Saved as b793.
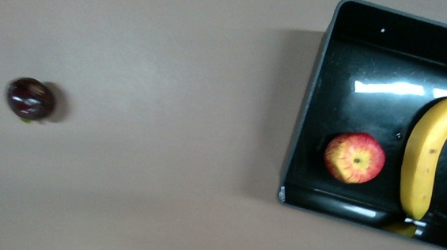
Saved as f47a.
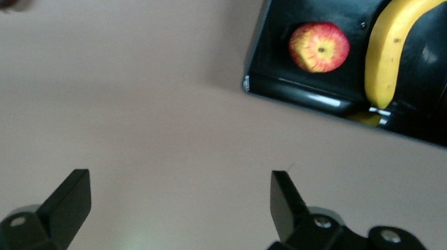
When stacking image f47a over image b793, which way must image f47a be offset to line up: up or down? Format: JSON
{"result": "down"}
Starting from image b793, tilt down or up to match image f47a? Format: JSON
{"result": "down"}
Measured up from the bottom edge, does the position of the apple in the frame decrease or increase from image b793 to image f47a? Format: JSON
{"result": "increase"}
